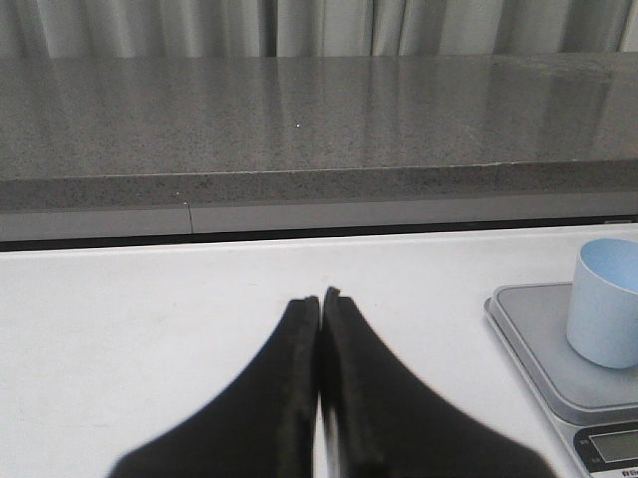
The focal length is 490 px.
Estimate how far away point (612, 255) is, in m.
0.392
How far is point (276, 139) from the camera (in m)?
0.658
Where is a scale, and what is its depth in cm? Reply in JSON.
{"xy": [588, 398], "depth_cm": 36.5}
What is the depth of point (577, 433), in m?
0.359
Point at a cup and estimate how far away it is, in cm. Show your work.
Location: (603, 303)
Edges: (602, 239), (602, 364)
Size in the image = 364 - 239 = 125 px
Actual size ≈ 9.8 cm
Distance from the camera = focal length * actual size / size in the image = 490 * 9.8 / 125 = 38.4 cm
